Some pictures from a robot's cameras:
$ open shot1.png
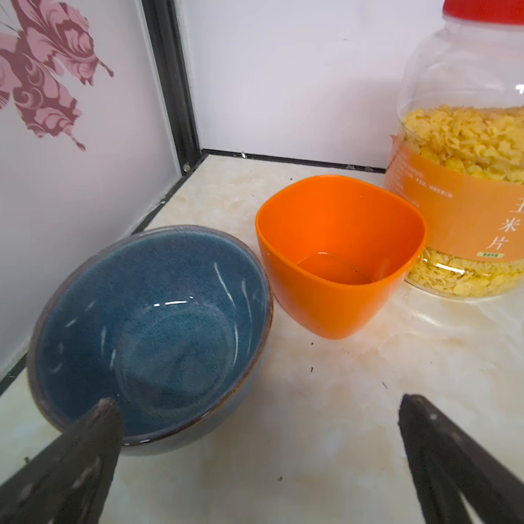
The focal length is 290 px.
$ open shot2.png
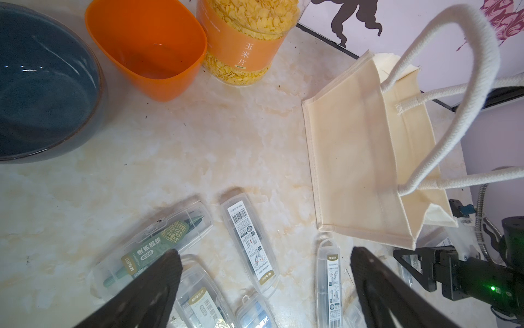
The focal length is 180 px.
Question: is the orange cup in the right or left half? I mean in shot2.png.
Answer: Left

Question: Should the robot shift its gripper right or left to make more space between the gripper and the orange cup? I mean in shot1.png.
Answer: Left

